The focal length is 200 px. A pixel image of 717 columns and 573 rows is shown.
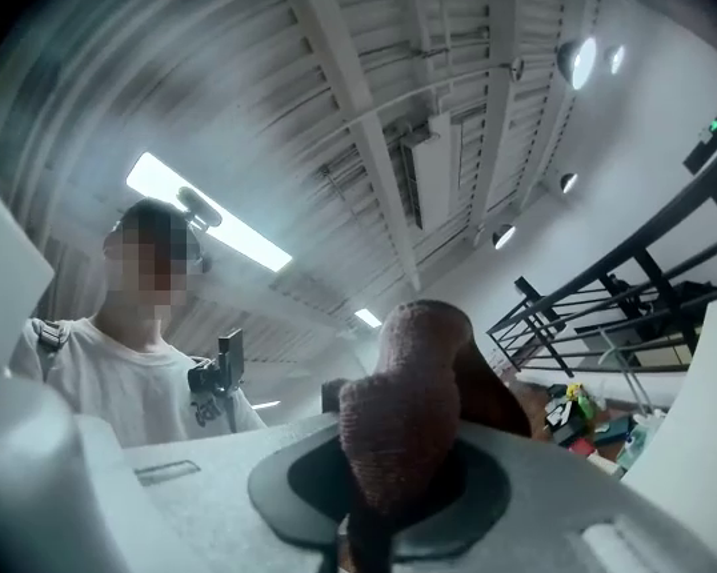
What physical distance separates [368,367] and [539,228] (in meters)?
5.56

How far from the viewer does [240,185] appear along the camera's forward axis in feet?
4.88

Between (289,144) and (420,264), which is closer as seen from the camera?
(289,144)

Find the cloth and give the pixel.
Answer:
(401, 403)

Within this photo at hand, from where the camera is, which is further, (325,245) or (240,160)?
(325,245)

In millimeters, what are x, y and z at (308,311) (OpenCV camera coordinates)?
(-780, 375, 3115)

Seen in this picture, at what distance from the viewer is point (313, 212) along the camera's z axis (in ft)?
6.88

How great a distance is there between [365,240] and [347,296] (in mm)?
1294

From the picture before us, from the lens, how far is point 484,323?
392.9 cm

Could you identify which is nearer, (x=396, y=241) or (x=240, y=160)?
(x=240, y=160)

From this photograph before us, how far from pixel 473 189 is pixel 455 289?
2.24 meters

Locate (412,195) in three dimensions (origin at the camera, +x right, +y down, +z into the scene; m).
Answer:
(0.649, -1.155, 2.382)

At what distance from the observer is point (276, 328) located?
3267 millimetres

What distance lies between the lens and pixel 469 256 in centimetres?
447.9

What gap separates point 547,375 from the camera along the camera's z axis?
1.74 meters

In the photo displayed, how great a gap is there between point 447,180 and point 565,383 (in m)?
2.74

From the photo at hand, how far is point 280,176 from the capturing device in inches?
63.92

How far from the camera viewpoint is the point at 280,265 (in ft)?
5.18
